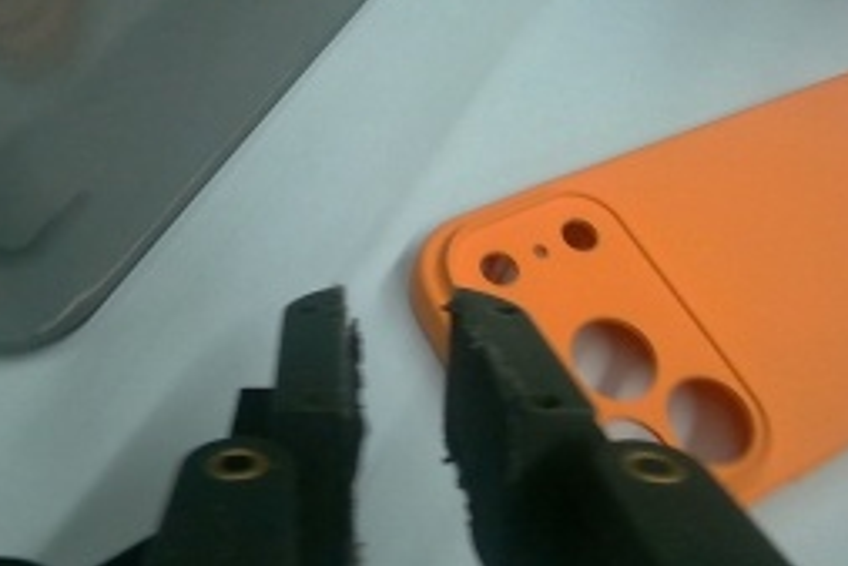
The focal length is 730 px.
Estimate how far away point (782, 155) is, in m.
0.174
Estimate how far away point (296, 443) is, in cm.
7.8
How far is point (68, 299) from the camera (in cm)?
14.7
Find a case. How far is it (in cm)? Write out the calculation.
Location: (765, 319)
Edge pixels: (683, 135), (807, 472)
Apparent size = √((807 − 683)² + (472 − 135)²) = 359 px
Real size ≈ 8.0 cm
Distance from the camera = focal length × real size / apparent size = 730 × 8.0 / 359 = 16.3 cm
